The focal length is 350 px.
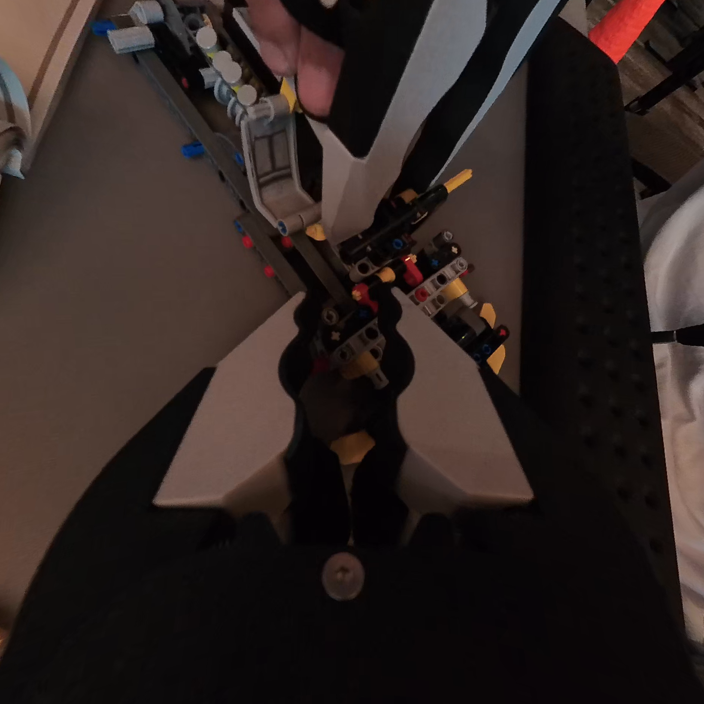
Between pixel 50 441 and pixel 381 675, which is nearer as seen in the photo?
pixel 381 675

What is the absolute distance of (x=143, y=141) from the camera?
145 millimetres

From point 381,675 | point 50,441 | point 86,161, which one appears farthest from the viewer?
point 86,161

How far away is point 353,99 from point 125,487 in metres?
0.098

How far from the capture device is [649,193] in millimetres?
411

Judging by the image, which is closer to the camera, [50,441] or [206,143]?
[50,441]

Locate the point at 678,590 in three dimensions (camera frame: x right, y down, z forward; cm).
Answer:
(16.7, 12.1, 18.6)

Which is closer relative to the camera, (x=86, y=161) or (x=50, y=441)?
(x=50, y=441)

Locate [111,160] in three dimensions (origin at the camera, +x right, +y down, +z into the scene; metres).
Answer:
(-0.101, -0.081, 0.139)

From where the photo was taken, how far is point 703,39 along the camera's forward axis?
1.617 metres

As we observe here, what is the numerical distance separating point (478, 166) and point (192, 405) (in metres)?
0.241

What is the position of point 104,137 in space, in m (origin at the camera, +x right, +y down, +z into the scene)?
(-0.105, -0.091, 0.139)

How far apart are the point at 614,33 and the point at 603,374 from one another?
2.292 m

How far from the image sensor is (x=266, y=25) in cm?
9.5

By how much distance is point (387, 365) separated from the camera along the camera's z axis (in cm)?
10.7

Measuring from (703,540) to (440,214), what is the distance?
0.300 m

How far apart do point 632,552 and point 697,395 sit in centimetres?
26.3

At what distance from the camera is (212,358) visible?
0.140 m

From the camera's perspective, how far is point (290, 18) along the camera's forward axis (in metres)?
0.092

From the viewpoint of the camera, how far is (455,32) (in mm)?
73

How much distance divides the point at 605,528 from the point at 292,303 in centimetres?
9.9

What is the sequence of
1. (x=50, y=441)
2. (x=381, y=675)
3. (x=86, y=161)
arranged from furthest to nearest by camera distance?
(x=86, y=161)
(x=50, y=441)
(x=381, y=675)

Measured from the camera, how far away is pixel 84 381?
12.1cm
